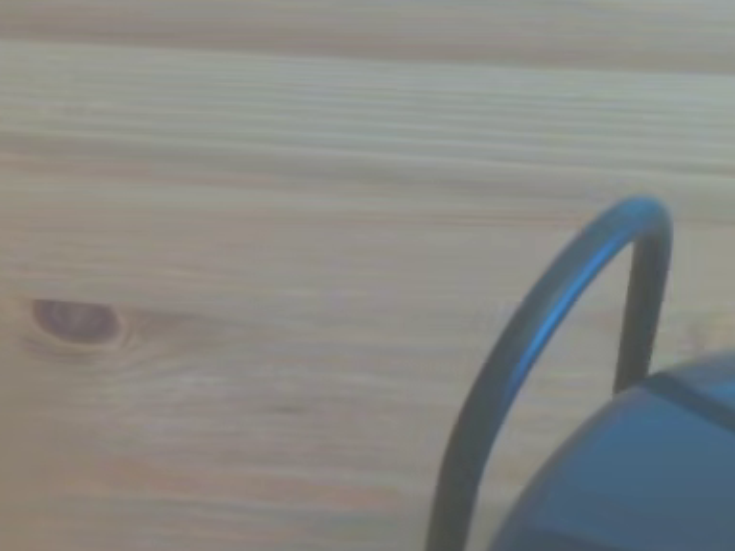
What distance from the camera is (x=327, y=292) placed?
29.8 cm

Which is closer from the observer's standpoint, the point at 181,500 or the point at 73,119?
the point at 181,500

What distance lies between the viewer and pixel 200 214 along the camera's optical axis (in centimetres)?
31.8

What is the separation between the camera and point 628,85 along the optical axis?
1.125ft

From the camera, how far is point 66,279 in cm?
30.5

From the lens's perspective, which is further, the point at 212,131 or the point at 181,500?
the point at 212,131

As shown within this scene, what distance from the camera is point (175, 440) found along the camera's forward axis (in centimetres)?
27.1

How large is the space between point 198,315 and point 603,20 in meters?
0.16

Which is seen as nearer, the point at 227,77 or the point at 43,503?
the point at 43,503

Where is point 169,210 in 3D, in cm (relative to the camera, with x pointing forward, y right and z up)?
(31.9, -5.4, 1.8)

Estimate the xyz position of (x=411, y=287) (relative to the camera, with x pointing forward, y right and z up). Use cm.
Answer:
(29.8, 1.1, -0.3)

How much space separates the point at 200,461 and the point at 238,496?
1.3 centimetres

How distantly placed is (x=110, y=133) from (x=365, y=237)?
8.6 centimetres

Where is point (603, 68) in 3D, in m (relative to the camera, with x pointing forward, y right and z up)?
(0.349, 0.067, 0.059)

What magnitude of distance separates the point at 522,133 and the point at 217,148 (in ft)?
0.28

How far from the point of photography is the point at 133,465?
10.50 inches

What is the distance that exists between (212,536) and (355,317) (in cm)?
6.8

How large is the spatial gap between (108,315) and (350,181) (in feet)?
0.25

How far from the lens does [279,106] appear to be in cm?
34.5

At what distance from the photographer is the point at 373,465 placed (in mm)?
264

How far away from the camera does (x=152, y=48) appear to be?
14.37 inches
